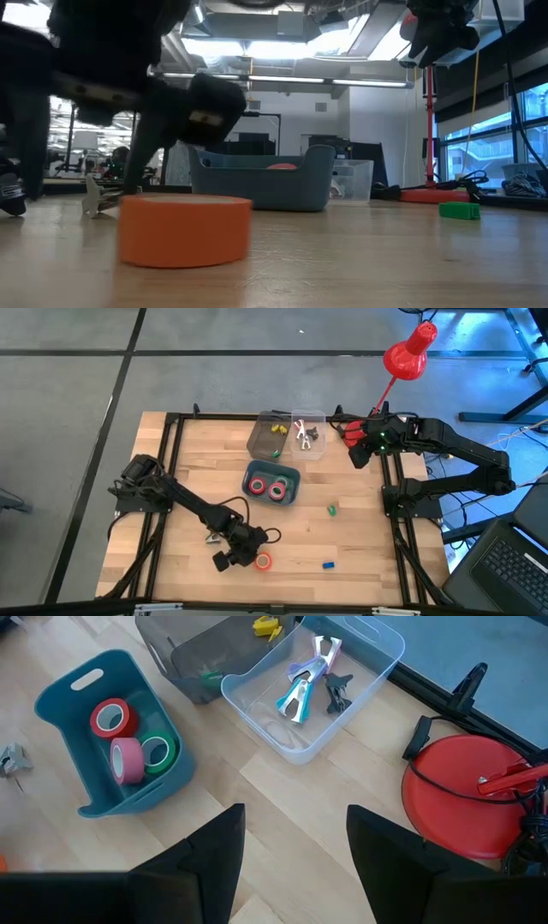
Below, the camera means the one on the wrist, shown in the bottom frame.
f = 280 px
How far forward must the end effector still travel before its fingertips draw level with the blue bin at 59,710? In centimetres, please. Around 28.7 cm
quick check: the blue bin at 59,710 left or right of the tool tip Left
